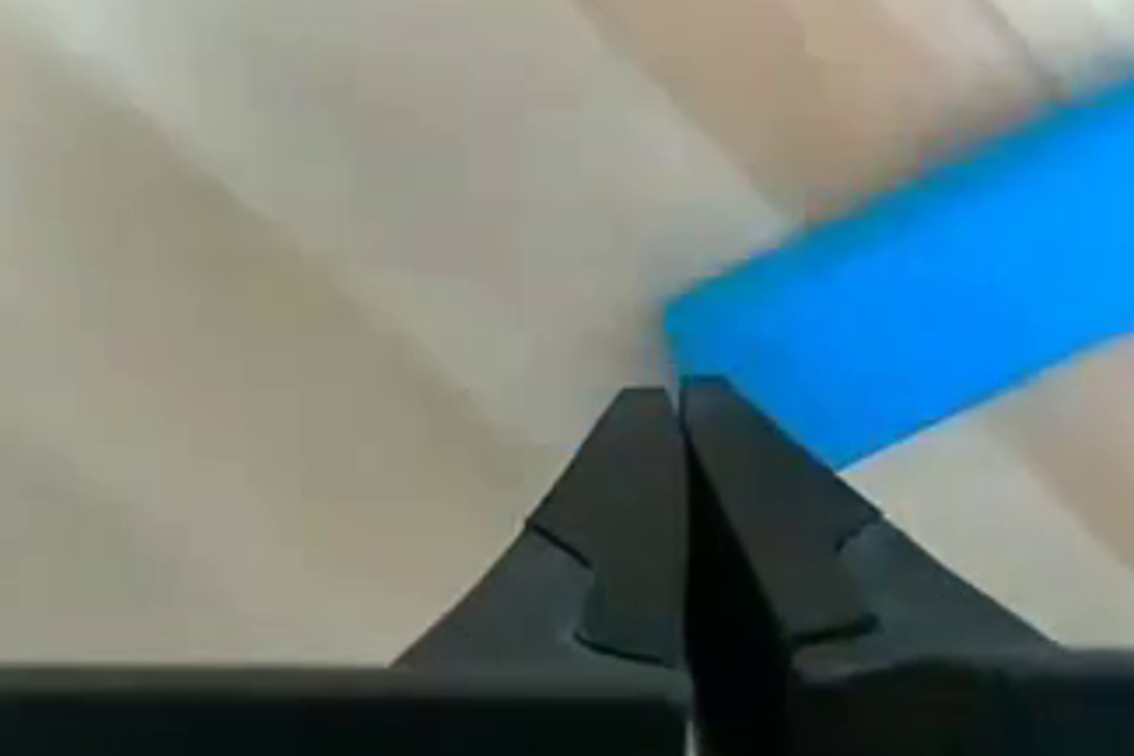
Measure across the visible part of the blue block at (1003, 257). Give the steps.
Actual span ≈ 2.6 cm
Edges: (960, 167), (1054, 362)
Span in the image = √((1054 − 960)² + (362 − 167)²) = 216 px
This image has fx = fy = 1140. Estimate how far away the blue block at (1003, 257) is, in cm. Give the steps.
Depth = focal length × actual span / span in the image = 1140 × 2.6 / 216 = 13.7 cm
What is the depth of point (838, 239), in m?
0.135
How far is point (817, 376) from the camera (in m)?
0.135
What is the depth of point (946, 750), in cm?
4.6
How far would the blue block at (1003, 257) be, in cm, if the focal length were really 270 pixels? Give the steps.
Depth = focal length × actual span / span in the image = 270 × 2.6 / 216 = 3.2 cm
